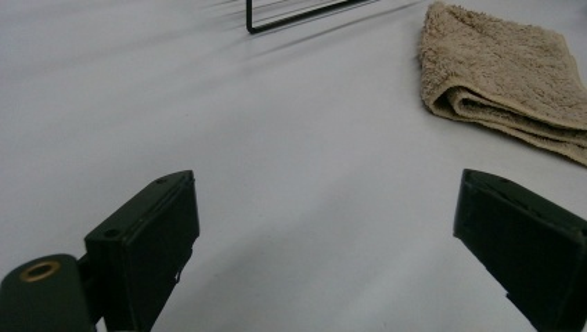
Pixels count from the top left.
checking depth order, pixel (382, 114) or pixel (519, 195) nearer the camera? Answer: Pixel (519, 195).
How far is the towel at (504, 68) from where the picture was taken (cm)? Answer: 22.1 centimetres.
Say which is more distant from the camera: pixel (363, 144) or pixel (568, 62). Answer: Pixel (568, 62).
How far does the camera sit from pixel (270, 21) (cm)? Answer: 25.0 centimetres.
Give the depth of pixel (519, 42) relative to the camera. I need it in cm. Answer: 25.4 centimetres.
